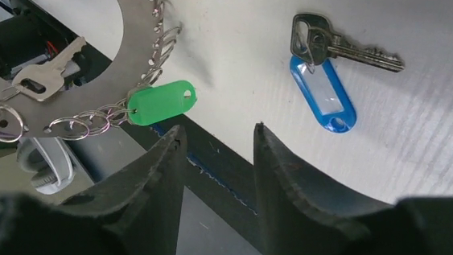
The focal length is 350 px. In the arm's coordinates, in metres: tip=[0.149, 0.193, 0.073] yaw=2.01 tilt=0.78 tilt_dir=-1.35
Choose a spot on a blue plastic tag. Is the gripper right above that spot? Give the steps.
Blue plastic tag: pixel (320, 85)
Going straight down, the gripper lands at: (291, 74)
Offset right in the picture: about 0.016 m
Offset up in the picture: about 0.000 m
Picture right, in the arm's axes = (cos(yaw), sin(yaw)) = (cos(2.01), sin(2.01)) = (-0.425, 0.905)
Picture up, in the arm's axes = (-sin(yaw), cos(yaw)) = (-0.905, -0.425)
Move = offset right * picture right + offset up * picture up = 0.016 * (-0.425, 0.905) + 0.000 * (-0.905, -0.425) = (-0.007, 0.014) m
Goal = tip + move = (0.149, 0.193) + (-0.007, 0.014) = (0.142, 0.207) m
Distance to move = sqrt((-0.007)^2 + 0.014^2) = 0.016 m
Lined up (within 0.02 m)? 0.016 < 0.02, so yes
